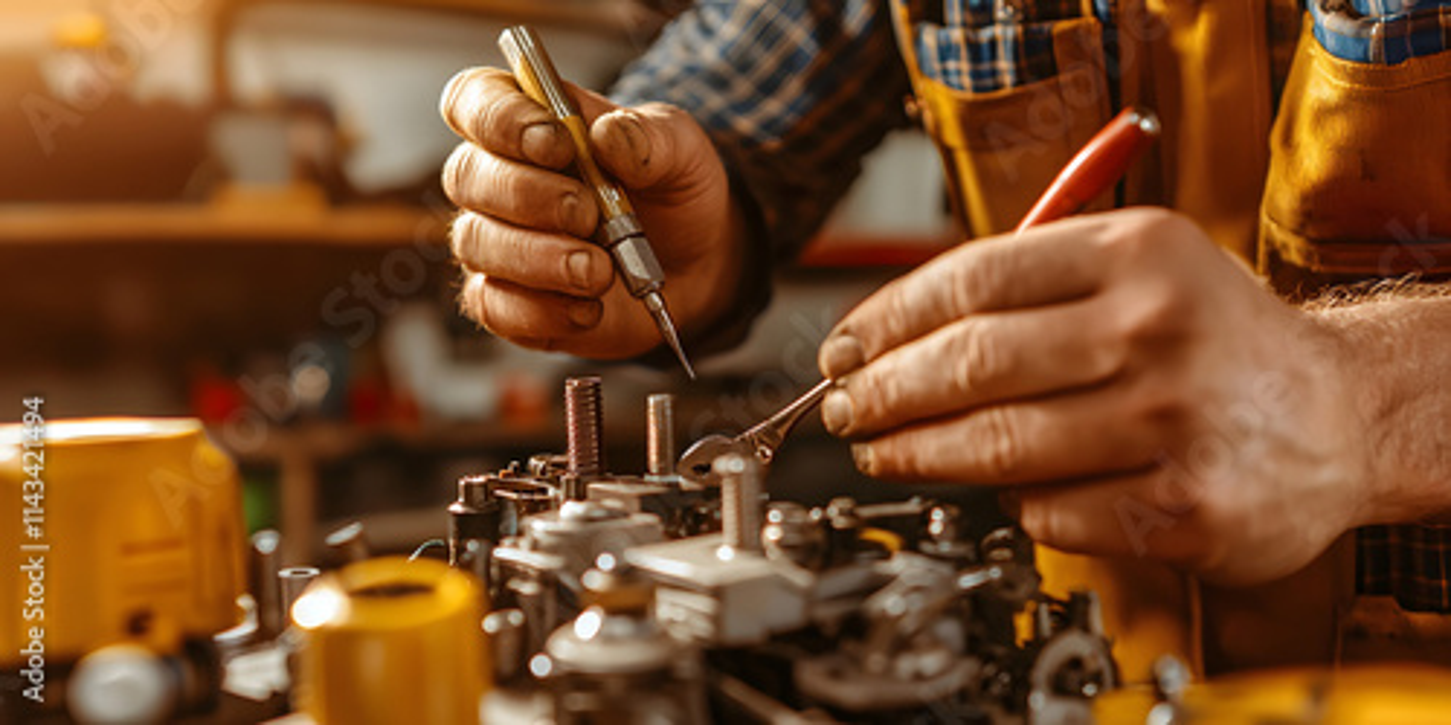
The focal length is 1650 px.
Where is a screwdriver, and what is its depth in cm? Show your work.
Location: (602, 187)
Edges: (515, 27), (695, 375)
Apparent size = √((695 - 515)² + (375 - 27)²) = 392 px
True size ≈ 15.5 cm
Distance = focal length · true size / apparent size = 1650 · 15.5 / 392 = 65.2 cm
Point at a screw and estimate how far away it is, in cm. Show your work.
Location: (584, 424)
Edges: (581, 378), (587, 477)
Apparent size = √((587 - 581)² + (477 - 378)²) = 99 px
True size ≈ 3.3 cm
Distance = focal length · true size / apparent size = 1650 · 3.3 / 99 = 55.0 cm
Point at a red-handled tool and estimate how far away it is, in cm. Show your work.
Location: (1049, 207)
Edges: (695, 479), (1153, 120)
Apparent size = √((1153 - 695)² + (479 - 120)²) = 582 px
True size ≈ 20.0 cm
Distance = focal length · true size / apparent size = 1650 · 20.0 / 582 = 56.7 cm
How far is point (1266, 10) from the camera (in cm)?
70.2
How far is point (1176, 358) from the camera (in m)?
0.49
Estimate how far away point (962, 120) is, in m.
0.81
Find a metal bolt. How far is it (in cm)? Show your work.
Location: (268, 581)
Edges: (265, 532), (271, 636)
Apparent size = √((271 - 265)² + (636 - 532)²) = 104 px
True size ≈ 3.4 cm
Distance = focal length · true size / apparent size = 1650 · 3.4 / 104 = 53.9 cm
